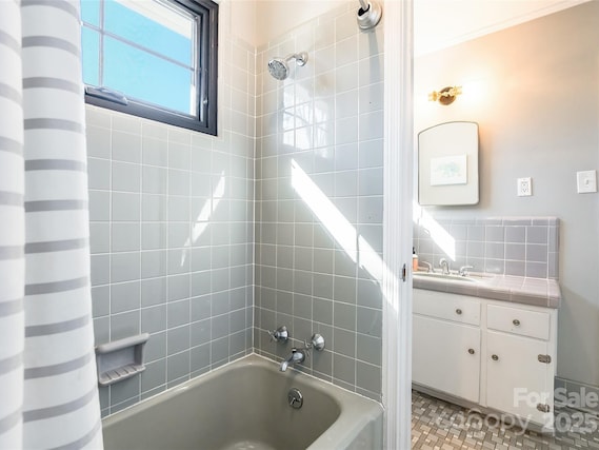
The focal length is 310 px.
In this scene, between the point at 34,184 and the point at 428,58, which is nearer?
the point at 34,184

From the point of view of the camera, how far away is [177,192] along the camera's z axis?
4.21 feet

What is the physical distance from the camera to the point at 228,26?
1.50 meters

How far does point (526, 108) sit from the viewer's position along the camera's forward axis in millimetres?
2167

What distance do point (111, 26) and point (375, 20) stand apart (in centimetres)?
102

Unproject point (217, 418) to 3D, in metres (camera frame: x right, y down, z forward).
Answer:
(-0.38, 0.89, 1.41)

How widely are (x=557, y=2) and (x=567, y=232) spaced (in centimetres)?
145

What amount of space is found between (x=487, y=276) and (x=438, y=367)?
722 millimetres

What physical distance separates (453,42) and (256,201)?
203 cm

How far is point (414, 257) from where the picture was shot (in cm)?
253

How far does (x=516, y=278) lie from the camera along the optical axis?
7.04 feet

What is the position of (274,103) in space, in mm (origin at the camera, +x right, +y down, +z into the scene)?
(-131, -614, 1572)

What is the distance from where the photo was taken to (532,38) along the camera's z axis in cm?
215

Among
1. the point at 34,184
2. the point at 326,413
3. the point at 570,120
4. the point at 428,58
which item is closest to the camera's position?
the point at 34,184

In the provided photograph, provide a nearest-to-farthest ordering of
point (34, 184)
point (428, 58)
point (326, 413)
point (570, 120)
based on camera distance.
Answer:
point (34, 184) → point (326, 413) → point (570, 120) → point (428, 58)

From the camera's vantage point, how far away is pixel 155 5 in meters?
1.31

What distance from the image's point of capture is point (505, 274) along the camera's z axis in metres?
2.24

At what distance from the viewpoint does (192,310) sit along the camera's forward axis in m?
1.36

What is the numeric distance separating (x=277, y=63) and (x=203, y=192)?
668 millimetres

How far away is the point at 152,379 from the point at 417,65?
284cm

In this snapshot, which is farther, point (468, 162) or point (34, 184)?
point (468, 162)

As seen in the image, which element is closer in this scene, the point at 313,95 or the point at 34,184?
the point at 34,184

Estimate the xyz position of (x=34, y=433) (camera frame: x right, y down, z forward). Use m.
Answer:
(-0.28, 0.22, 0.31)
